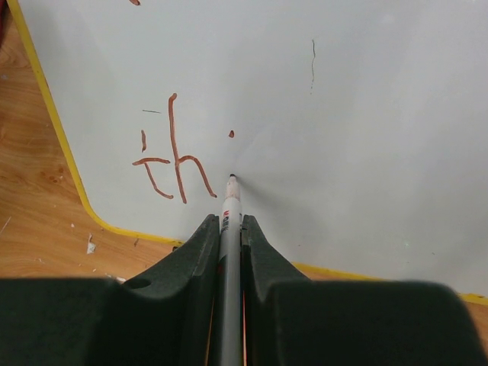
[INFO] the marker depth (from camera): 8 cm
